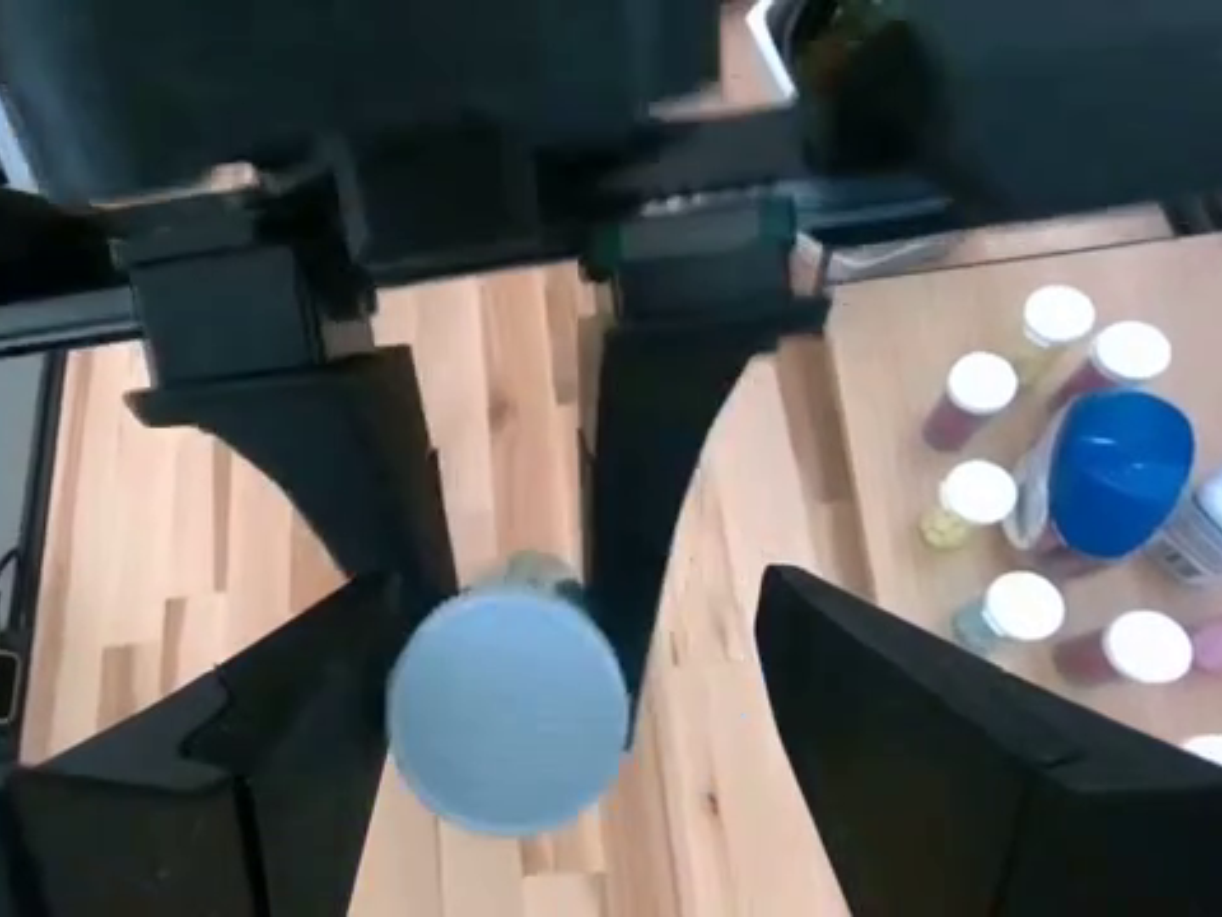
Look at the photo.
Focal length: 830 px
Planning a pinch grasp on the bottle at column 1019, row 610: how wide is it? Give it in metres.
0.024
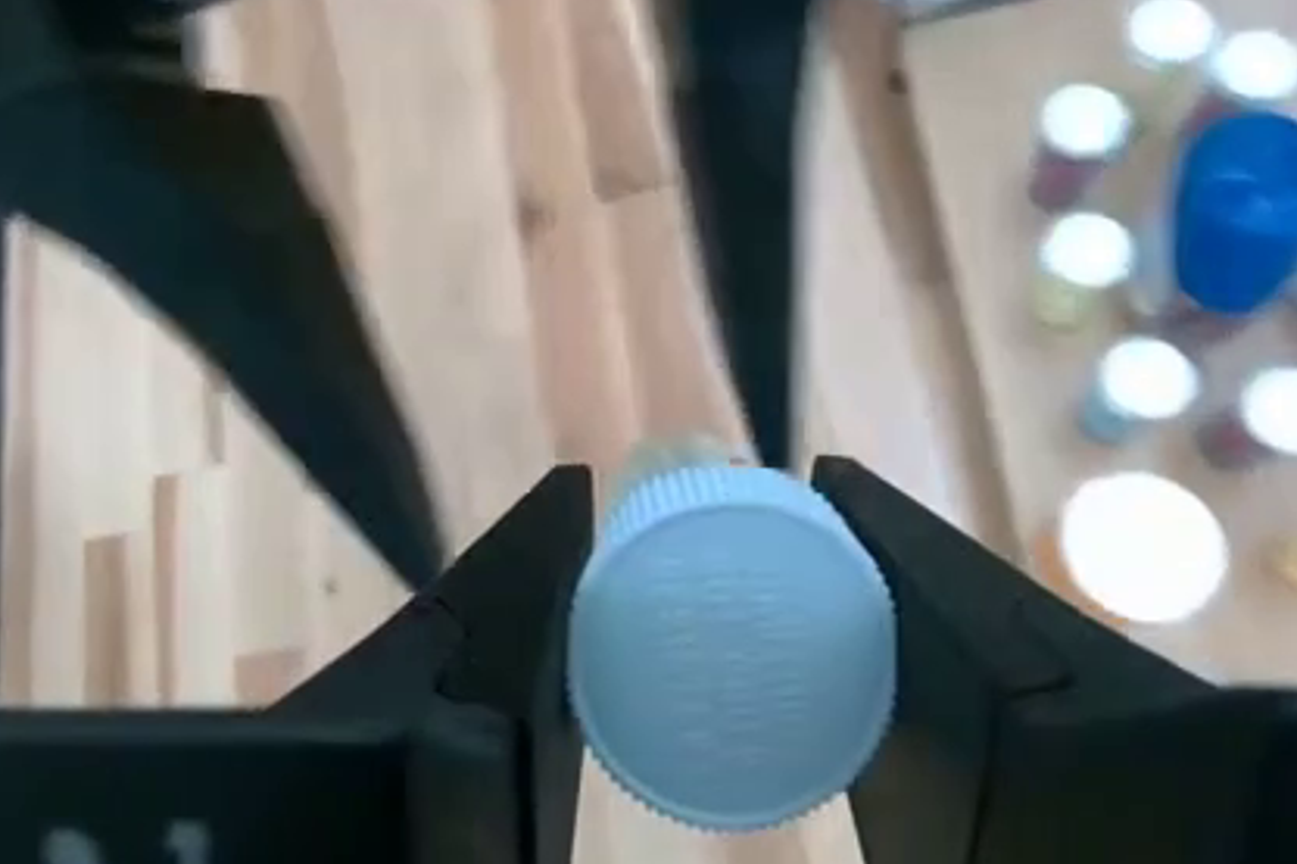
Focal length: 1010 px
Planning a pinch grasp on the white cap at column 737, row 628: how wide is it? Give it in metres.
0.025
